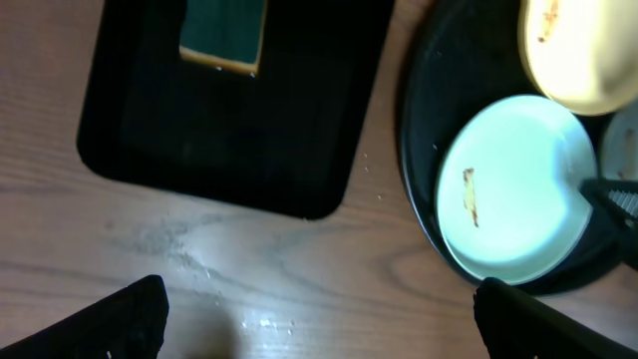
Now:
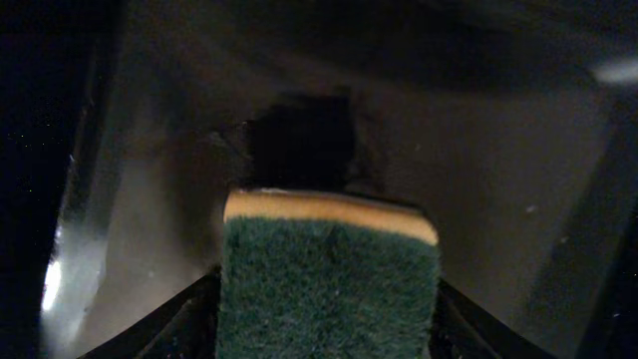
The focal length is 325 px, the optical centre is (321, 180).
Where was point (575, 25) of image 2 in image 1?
out of view
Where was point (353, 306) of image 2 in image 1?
out of view
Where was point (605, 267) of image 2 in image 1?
out of view
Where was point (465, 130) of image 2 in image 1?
out of view
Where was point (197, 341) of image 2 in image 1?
on the gripper
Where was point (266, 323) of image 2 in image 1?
out of view
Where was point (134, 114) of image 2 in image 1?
out of view
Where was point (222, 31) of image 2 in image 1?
out of view
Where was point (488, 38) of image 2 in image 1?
out of view
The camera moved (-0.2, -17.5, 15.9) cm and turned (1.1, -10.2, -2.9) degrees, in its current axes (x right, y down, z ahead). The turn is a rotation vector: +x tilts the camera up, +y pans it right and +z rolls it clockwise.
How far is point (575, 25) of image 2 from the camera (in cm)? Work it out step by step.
Match in image 1: out of view, so can't triangulate
Depth: about 9.7 cm
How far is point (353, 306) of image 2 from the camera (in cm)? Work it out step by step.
Match in image 1: out of view, so can't triangulate
Depth: about 8.2 cm
